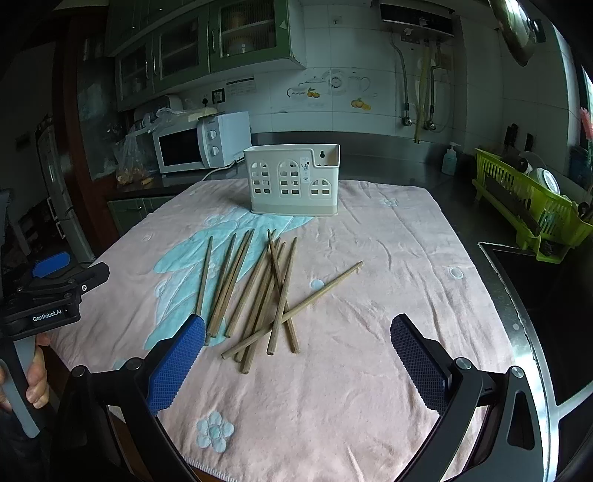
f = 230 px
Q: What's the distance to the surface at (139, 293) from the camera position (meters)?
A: 0.306 meters from the camera.
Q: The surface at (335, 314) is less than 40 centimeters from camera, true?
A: Yes.
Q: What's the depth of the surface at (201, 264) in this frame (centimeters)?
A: 36.7 centimeters from the camera.
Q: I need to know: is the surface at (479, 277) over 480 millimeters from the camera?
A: No.
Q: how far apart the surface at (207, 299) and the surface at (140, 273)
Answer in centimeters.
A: Roughly 16.8 centimeters.
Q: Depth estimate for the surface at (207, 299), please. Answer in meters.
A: Its depth is about 0.300 meters.
